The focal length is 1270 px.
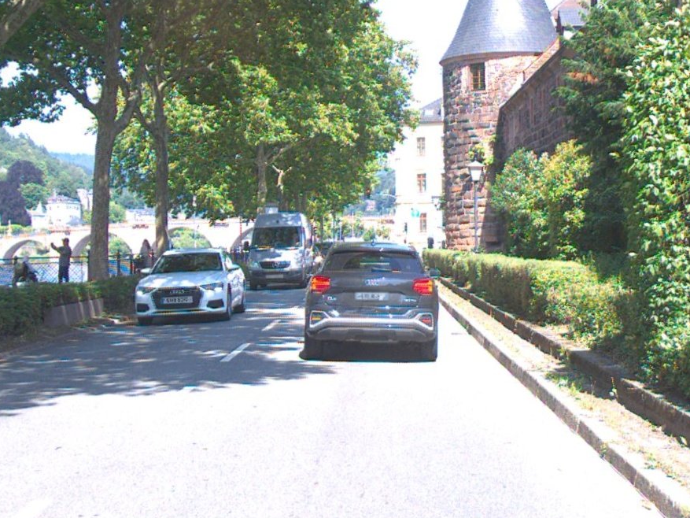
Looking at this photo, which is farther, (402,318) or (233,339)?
(233,339)

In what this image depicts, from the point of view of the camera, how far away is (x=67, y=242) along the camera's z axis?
4342 centimetres

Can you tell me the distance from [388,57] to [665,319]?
66375mm

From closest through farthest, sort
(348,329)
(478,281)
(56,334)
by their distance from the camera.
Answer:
(348,329)
(56,334)
(478,281)

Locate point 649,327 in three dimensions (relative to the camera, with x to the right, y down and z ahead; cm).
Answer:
(264, 57, 1090)

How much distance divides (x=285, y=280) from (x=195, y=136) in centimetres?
3305

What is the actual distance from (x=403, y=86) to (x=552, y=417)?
66.0 m

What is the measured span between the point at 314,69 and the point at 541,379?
3903 cm

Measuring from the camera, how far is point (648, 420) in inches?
388

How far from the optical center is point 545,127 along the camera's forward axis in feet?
190

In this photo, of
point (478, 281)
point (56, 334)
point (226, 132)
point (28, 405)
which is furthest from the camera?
point (226, 132)

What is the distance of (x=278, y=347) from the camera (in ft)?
61.0

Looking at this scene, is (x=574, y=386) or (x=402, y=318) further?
(x=402, y=318)

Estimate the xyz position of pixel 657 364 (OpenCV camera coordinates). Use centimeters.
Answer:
(264, 86, 1063)

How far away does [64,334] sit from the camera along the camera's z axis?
75.9 feet

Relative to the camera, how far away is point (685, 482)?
7.24 metres

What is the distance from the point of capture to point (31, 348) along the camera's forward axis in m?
20.5

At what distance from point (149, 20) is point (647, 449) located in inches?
1515

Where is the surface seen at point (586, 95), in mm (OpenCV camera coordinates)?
(4760, -3069, 24724)

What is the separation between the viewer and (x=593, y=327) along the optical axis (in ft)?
49.8

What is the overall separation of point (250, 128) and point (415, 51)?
13.5 m

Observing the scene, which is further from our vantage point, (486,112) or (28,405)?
(486,112)

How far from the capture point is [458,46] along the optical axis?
2942 inches
